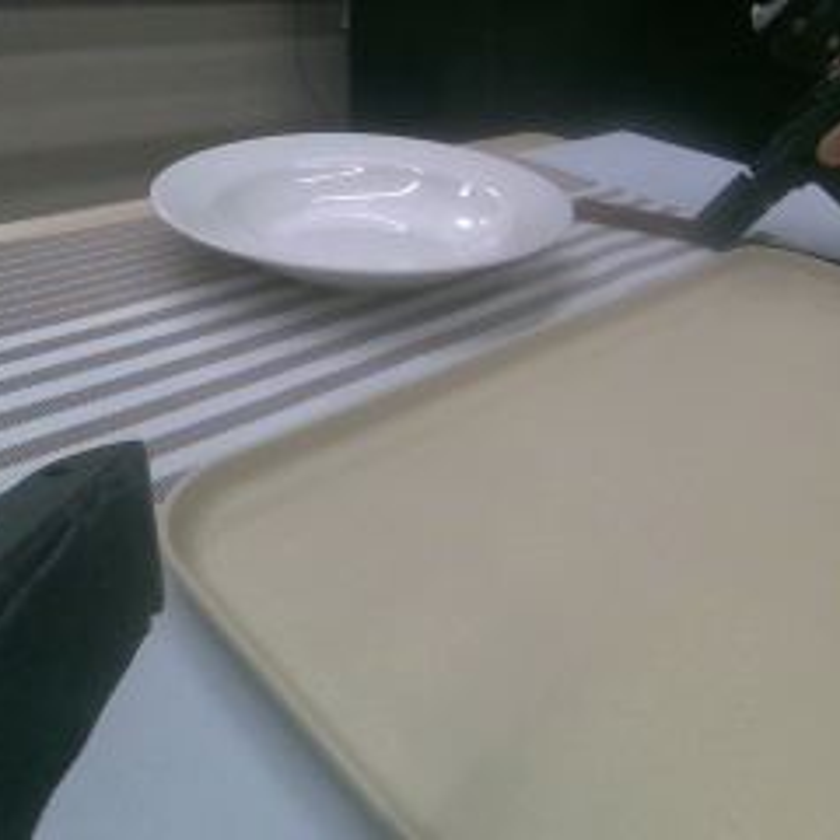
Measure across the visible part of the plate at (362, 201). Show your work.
True size ≈ 20.1 cm
Edge pixels: (159, 211), (572, 211)
Size in the image = 572 - 159 = 413 px
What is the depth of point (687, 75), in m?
1.06
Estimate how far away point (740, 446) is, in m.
0.28
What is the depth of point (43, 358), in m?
0.30
